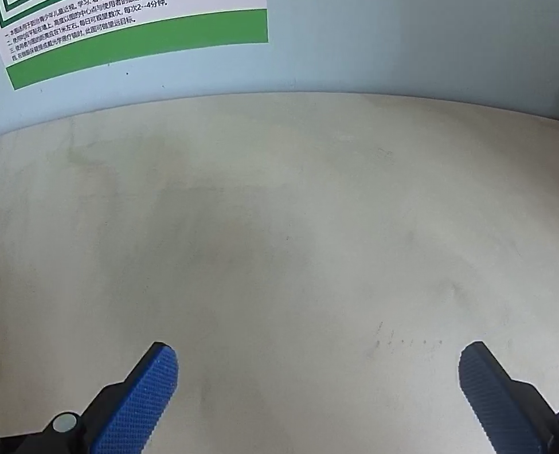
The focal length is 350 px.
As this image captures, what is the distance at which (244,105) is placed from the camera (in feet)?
1.556

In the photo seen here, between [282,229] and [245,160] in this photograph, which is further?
[245,160]

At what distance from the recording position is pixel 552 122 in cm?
44.0

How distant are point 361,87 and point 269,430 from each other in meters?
0.460

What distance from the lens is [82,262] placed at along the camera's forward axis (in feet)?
1.047

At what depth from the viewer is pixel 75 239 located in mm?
340

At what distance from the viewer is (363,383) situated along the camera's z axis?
0.227 m

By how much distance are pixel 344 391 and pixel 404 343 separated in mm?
59

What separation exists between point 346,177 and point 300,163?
0.173 ft

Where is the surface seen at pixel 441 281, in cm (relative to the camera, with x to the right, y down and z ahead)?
(13.7, 4.5, 27.5)

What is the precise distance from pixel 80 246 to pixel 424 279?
0.339 metres

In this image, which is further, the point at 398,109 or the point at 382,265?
the point at 398,109

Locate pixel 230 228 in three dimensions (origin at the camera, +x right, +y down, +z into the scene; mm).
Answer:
(-46, 1, 330)

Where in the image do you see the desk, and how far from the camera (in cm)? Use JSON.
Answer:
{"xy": [317, 251], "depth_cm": 30.5}

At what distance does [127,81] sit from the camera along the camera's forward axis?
1.644 ft

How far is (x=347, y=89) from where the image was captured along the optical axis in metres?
0.492

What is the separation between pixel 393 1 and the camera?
1.241 ft
